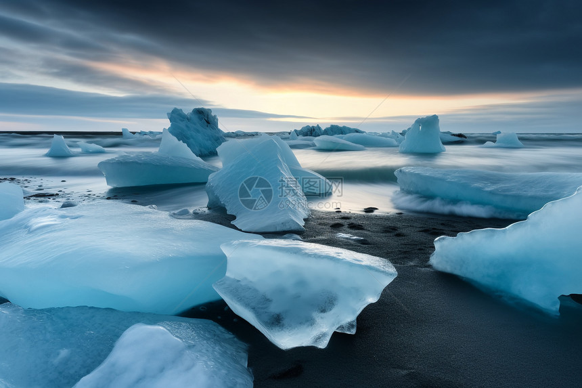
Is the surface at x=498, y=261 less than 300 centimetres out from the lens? Yes.
